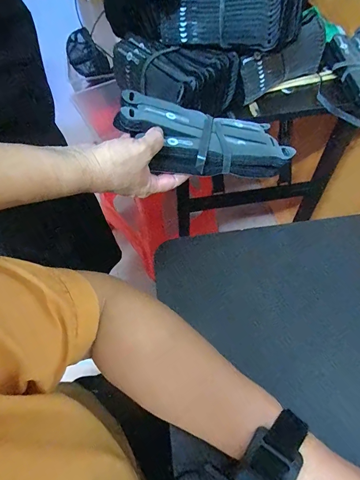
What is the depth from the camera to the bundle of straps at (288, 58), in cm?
55.2
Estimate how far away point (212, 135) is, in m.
0.378
